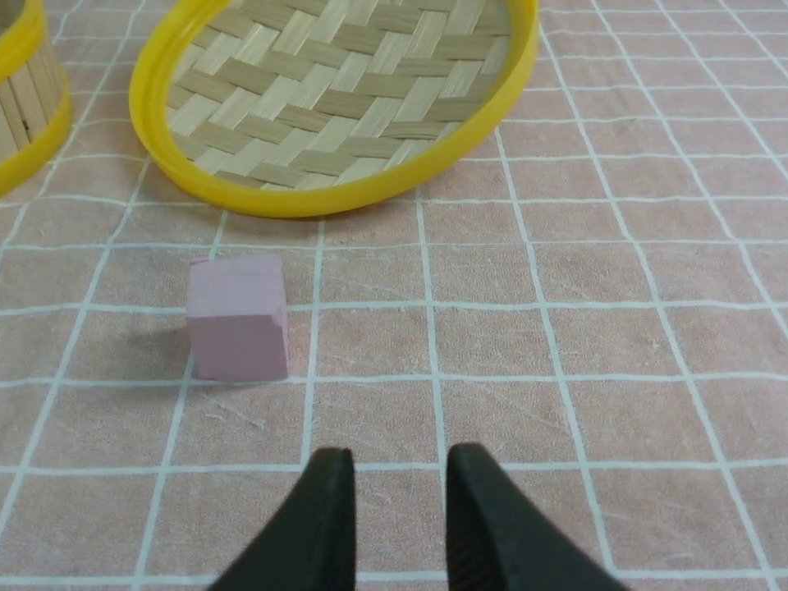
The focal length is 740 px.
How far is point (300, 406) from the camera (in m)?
0.275
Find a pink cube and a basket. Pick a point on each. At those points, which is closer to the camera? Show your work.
Pink cube: at (237, 292), depth ≈ 26.9 cm
Basket: at (313, 101), depth ≈ 41.7 cm
Comparison: 26.9 < 41.7
Closer to the camera: pink cube
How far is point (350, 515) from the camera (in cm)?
10.3
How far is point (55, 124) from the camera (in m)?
0.405
